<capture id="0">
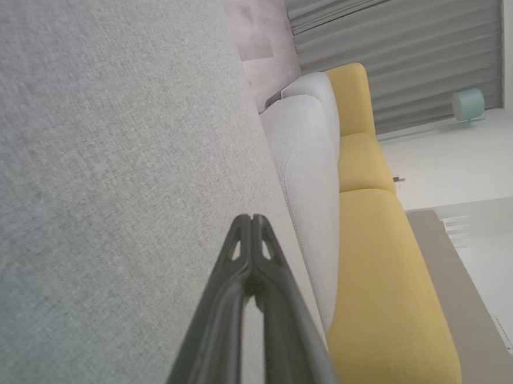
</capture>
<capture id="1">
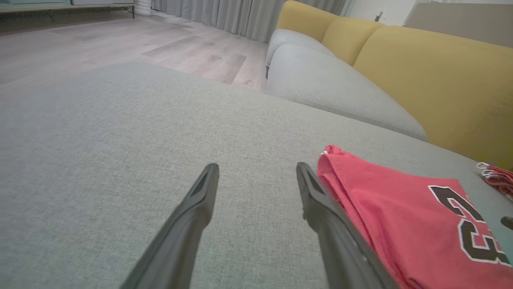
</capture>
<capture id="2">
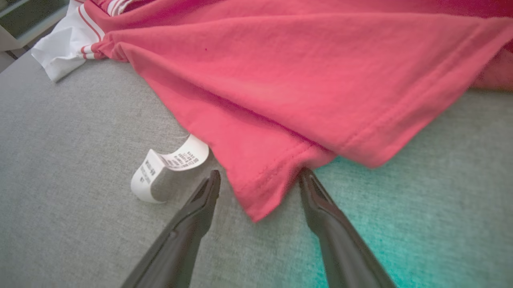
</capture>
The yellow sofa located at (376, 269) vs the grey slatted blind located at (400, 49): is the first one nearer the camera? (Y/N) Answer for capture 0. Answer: Y
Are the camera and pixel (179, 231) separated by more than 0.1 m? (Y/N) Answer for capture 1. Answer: N
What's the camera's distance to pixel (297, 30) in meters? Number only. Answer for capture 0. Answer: 3.4
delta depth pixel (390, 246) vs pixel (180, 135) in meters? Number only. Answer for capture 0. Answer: 1.0
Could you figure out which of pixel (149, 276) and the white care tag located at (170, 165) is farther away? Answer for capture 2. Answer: white care tag located at (170, 165)
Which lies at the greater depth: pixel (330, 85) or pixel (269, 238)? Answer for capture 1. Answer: pixel (330, 85)
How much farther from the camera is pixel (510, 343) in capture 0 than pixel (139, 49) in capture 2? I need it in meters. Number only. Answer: 1.1
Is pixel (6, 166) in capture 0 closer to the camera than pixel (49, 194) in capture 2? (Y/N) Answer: Y
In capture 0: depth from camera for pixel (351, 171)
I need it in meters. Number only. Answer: 2.0
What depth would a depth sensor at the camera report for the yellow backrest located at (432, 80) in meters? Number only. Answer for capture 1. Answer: 0.8
